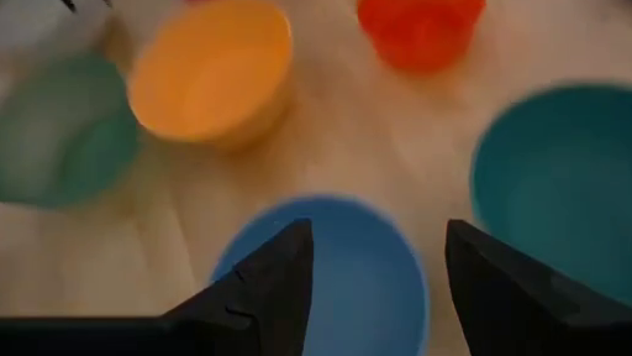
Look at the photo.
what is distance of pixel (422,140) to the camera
35.3 cm

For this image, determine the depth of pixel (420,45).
38.8 cm

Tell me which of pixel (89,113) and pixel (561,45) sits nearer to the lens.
pixel (561,45)

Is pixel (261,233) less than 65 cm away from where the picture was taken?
yes

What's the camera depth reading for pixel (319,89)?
40.7 cm

